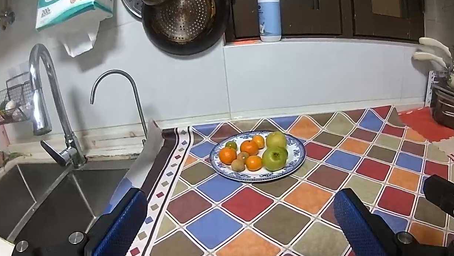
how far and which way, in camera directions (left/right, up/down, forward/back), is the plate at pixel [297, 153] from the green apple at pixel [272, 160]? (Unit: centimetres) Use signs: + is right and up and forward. (+6.5, +0.5, +5.6)
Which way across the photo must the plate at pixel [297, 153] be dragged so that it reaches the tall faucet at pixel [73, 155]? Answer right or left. left
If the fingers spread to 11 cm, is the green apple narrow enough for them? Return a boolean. true
